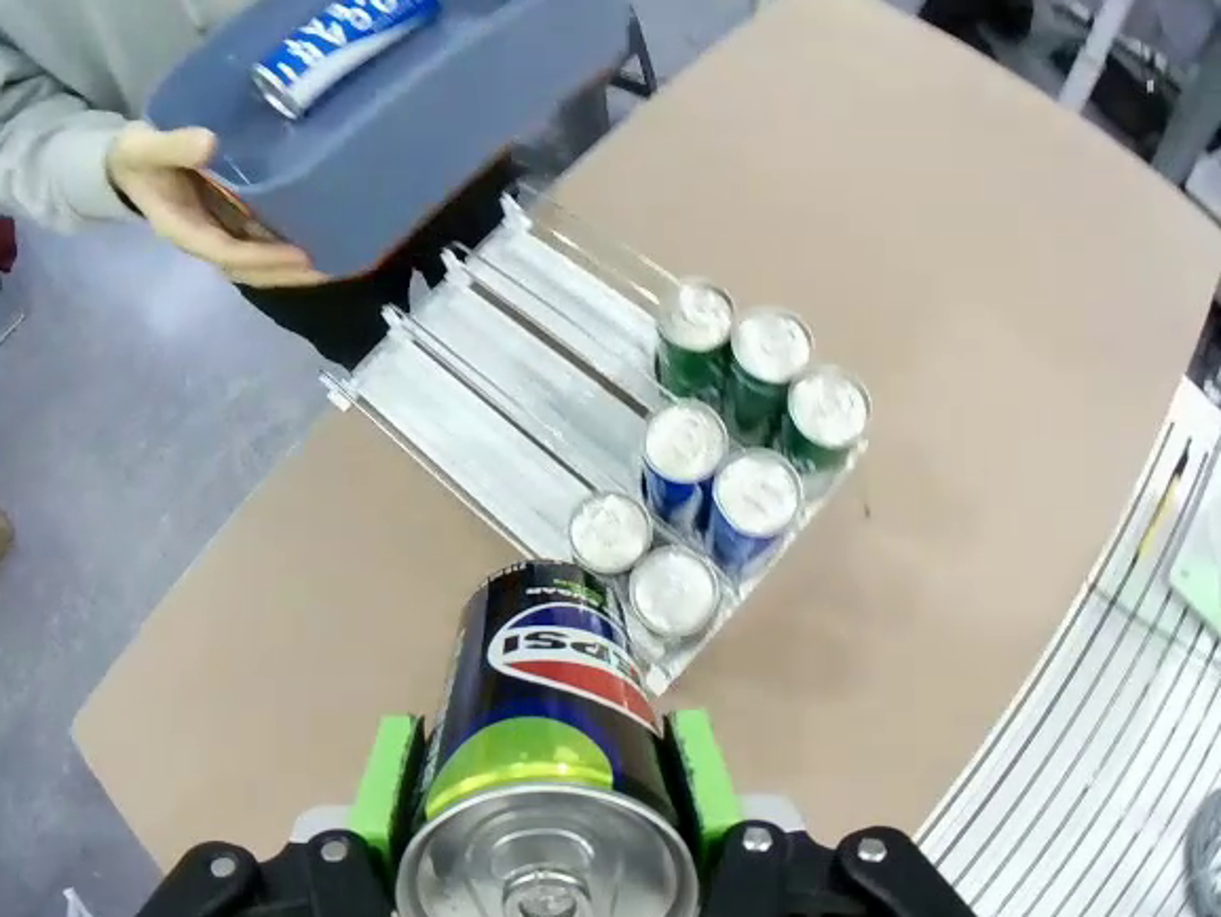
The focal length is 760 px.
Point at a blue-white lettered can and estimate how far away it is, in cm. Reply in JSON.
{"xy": [687, 438], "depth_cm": 44.4}
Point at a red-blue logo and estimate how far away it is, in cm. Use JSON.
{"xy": [560, 645], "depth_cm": 14.6}
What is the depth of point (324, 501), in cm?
63.0
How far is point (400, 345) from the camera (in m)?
0.651
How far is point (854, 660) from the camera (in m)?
0.527
